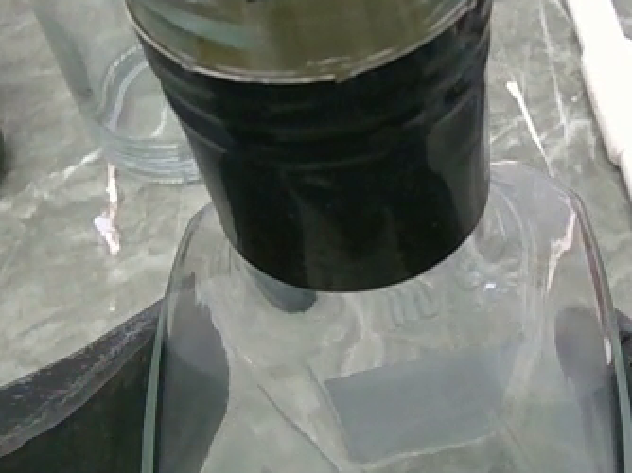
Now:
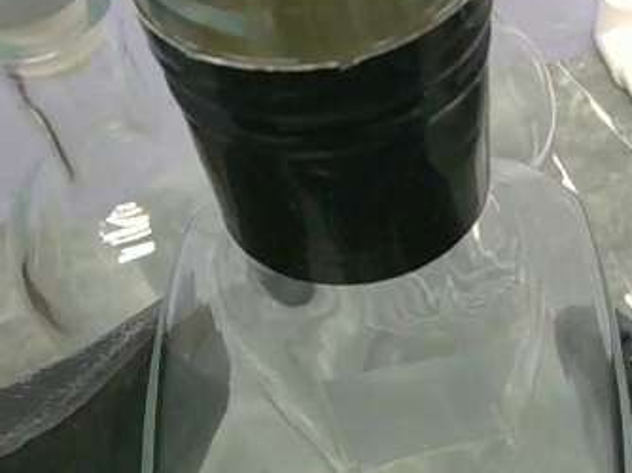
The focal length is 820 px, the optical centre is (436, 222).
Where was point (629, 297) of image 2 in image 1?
[511, 84]
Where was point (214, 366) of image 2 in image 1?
moved
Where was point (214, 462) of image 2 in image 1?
moved
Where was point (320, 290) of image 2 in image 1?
moved
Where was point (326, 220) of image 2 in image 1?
on the gripper
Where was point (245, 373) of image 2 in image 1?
moved
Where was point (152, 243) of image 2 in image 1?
out of view
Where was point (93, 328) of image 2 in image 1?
out of view
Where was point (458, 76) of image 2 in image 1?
on the gripper
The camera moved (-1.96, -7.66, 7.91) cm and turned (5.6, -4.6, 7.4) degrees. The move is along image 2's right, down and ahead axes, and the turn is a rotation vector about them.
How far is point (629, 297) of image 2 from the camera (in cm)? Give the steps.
Same point in image 1: (511, 84)
Lens distortion: small
Corrected for the turn = (511, 84) rotated by (-5.6, 4.6, -7.4) degrees = (563, 152)
Disparity in y = 152 - 297 = -145 px
Pixels from centre = 152 - 222 = -70 px
Depth = (focal length * move down - pixels from centre * move ahead) / disparity = (820 * (-7.66) - (-70) * 7.91) / (-145) = (-6281.2 - (-553.7)) / (-145) = -5727.5 / (-145) = 39.5 cm
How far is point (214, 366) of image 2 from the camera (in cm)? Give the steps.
Same point in image 1: it moved, so can't triangulate
Estimated depth ~ 11.3 cm
